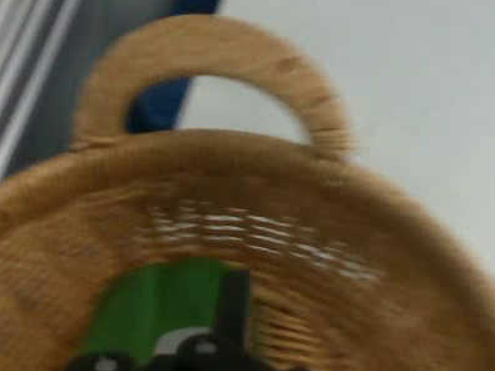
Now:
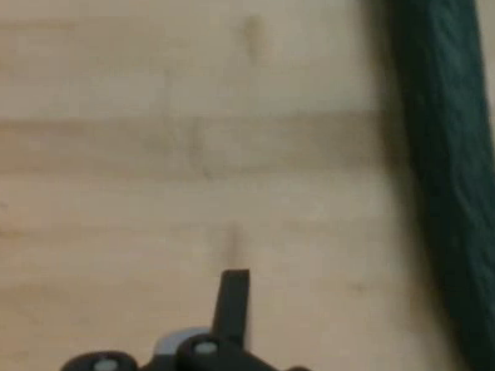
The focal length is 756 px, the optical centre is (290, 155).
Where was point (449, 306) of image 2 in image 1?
out of view
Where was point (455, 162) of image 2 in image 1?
out of view
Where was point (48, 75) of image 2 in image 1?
out of view
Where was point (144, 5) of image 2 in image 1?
out of view
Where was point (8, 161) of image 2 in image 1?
out of view
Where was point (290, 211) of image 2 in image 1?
out of view
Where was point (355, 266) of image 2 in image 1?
out of view
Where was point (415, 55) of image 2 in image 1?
out of view
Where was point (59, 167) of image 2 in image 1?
out of view
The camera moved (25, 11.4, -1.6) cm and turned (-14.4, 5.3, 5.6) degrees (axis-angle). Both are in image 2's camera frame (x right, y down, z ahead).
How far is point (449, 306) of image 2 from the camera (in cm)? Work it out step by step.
Match in image 1: out of view, so can't triangulate
Estimated depth ≈ 30.4 cm
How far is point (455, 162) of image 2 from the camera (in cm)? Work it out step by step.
Match in image 1: out of view, so can't triangulate
Estimated depth ≈ 29.5 cm
